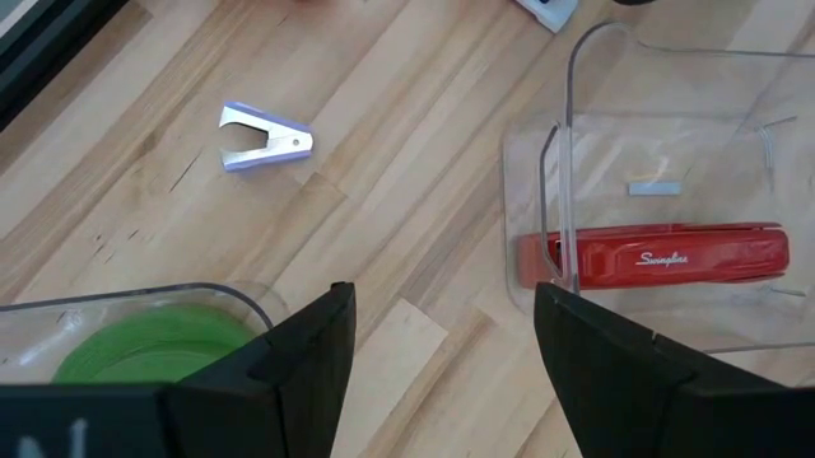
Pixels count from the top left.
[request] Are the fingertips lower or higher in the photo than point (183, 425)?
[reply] In the photo, the fingertips appear higher than point (183, 425).
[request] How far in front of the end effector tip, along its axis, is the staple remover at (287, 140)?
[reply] Close to 16.2 centimeters.
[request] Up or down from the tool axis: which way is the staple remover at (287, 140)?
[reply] Go up.
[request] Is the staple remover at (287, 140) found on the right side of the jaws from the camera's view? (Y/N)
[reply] N
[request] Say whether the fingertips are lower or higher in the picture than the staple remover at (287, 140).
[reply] In the picture, the fingertips appear lower than the staple remover at (287, 140).
